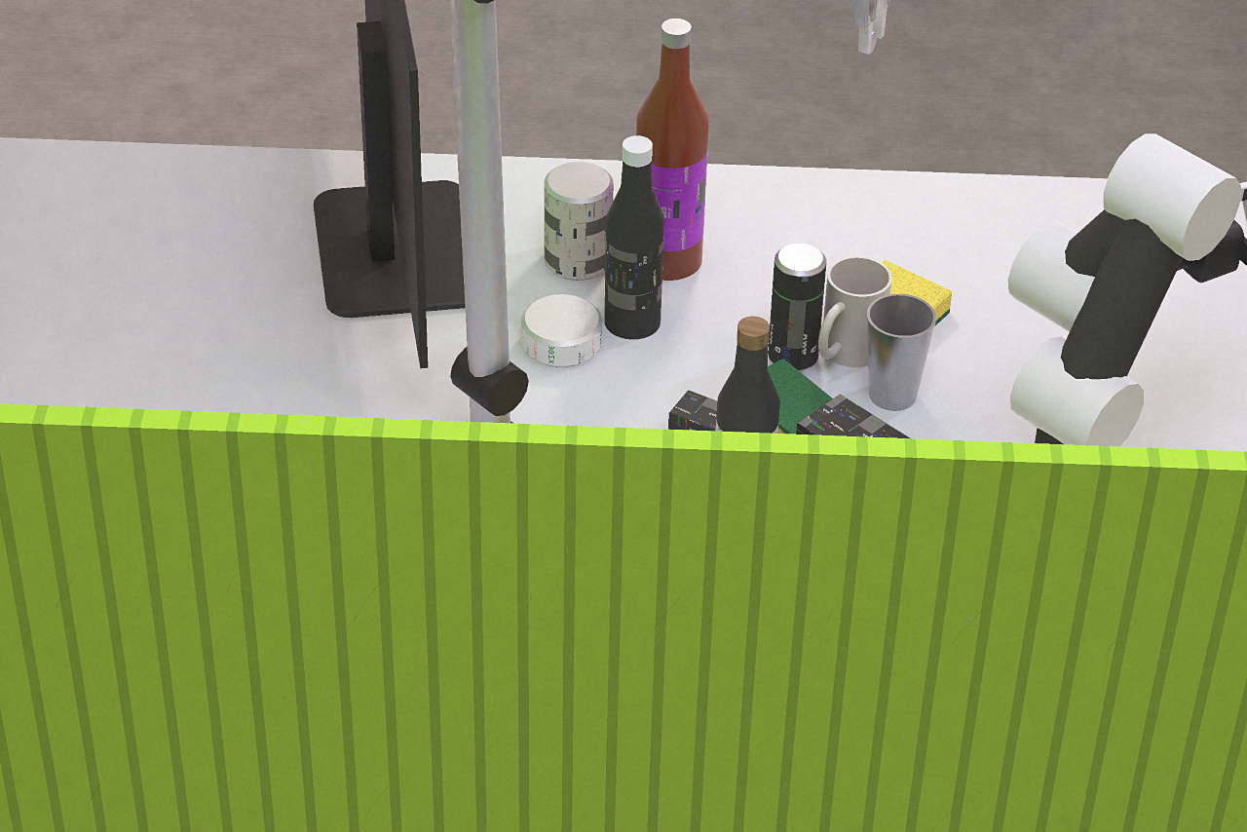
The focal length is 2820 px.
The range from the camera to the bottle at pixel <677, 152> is 2.9 metres.
